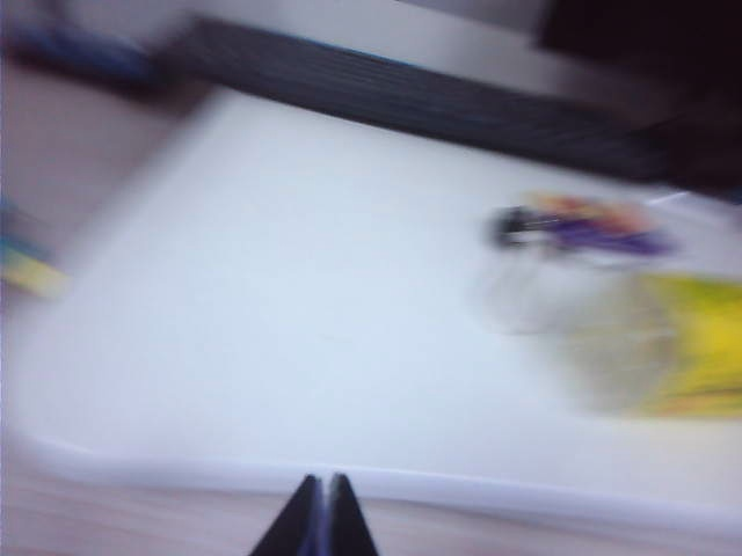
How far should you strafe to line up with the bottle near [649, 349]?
Right by 12.0cm.

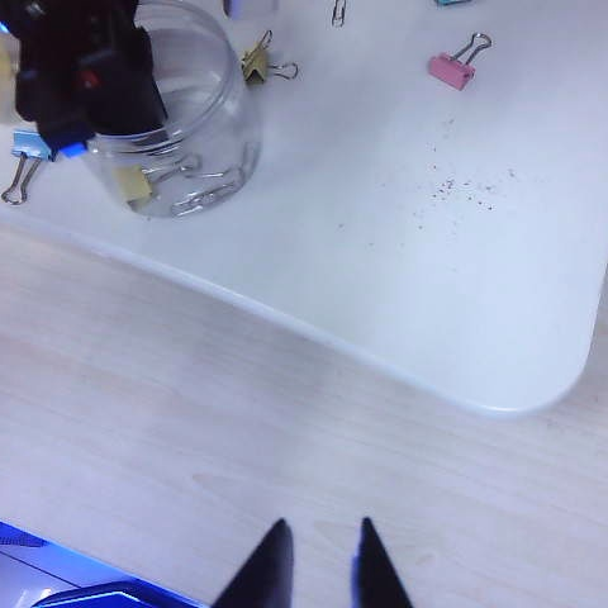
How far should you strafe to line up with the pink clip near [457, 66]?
Right by 5.0cm.

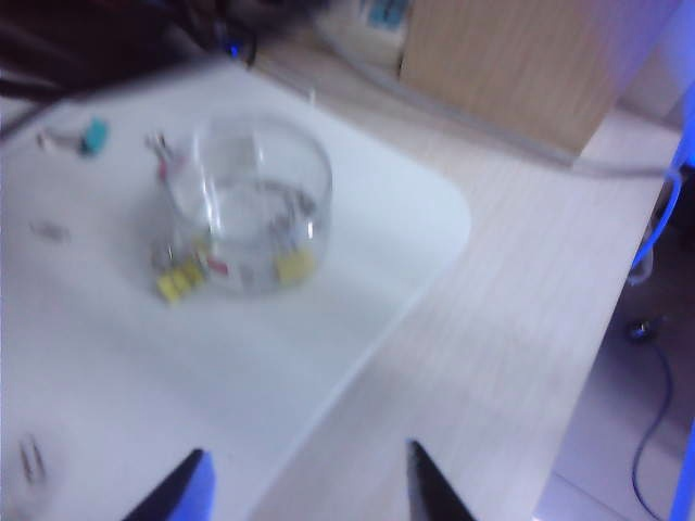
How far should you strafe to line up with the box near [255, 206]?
Left by 6.8cm.

